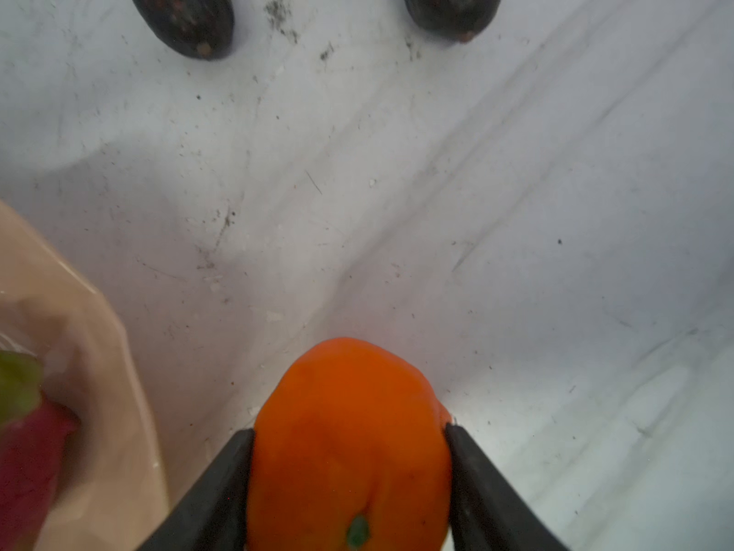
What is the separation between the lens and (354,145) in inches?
6.16

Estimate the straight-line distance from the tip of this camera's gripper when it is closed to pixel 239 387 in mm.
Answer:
86

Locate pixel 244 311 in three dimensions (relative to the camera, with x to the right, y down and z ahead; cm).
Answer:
(-6.4, 1.7, 15.8)

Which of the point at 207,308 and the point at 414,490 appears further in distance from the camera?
the point at 207,308

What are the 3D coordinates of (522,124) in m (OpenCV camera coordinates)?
(0.074, -0.069, 0.153)

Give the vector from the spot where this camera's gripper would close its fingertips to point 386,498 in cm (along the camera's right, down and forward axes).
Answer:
(1.2, 0.1, -2.1)

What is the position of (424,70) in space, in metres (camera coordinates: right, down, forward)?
(0.028, -0.097, 0.155)

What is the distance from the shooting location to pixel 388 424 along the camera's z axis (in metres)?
0.08

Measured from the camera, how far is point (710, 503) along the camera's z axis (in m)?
0.15

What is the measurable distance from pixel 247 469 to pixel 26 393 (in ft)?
0.39

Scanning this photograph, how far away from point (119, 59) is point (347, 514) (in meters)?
0.23

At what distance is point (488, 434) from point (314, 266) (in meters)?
0.11

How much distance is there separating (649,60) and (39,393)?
30.9 centimetres

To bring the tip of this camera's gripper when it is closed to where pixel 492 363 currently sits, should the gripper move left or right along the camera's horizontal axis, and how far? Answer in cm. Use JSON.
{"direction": "right", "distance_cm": 6.6}

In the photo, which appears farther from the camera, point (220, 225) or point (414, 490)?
point (220, 225)

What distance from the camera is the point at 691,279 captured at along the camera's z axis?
14.8 cm

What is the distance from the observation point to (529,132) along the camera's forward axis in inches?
6.00

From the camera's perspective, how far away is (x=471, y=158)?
0.15 meters

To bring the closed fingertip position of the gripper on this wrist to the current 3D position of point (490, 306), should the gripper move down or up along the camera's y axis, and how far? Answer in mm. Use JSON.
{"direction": "up", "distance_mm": 34}

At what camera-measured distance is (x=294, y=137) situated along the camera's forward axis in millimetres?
158

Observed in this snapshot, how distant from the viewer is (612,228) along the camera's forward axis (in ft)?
0.49

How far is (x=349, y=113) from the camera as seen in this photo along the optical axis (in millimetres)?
157

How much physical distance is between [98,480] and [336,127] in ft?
0.69

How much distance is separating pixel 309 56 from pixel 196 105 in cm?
6.7
